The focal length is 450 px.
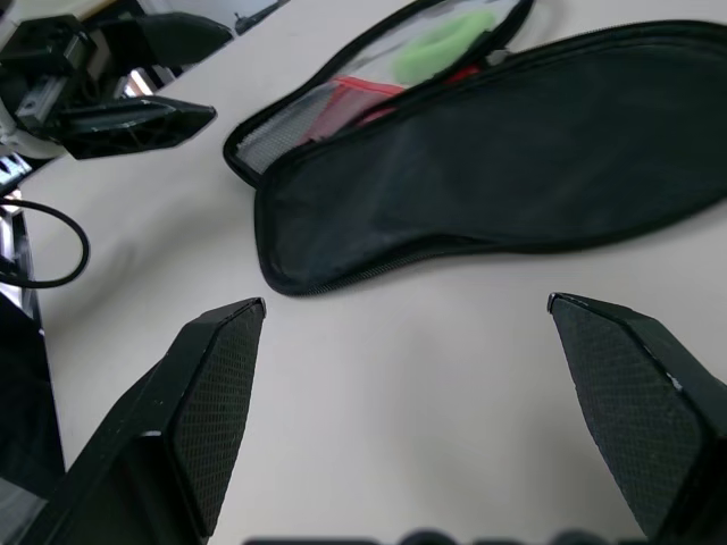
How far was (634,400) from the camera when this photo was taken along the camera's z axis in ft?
0.235

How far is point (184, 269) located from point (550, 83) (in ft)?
0.805

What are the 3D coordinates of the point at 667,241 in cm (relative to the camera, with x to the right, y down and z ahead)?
(11.9, -1.2, 17.1)

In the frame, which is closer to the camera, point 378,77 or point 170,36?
point 170,36

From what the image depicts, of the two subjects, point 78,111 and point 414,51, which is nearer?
point 78,111

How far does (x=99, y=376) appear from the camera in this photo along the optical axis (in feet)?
0.804

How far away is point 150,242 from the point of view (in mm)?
313

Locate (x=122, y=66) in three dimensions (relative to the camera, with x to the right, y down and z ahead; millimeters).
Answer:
(-141, -123, 264)

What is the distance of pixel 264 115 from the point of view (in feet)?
1.218

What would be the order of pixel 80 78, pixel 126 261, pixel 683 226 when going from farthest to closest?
pixel 126 261
pixel 80 78
pixel 683 226

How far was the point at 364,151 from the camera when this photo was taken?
0.280 metres

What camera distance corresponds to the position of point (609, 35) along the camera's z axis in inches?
10.14

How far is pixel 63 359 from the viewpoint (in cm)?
26.5

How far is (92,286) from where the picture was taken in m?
0.302

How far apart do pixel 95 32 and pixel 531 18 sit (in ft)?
0.947

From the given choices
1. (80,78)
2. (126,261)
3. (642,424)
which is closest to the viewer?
(642,424)

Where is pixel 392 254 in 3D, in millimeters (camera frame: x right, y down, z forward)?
(16, -9, 216)

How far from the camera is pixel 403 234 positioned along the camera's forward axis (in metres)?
0.220

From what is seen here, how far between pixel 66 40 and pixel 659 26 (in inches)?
12.34

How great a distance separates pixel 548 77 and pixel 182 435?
278 mm

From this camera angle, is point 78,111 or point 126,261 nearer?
point 78,111

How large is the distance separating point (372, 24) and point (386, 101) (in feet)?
0.605

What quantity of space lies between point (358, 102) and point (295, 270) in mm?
155
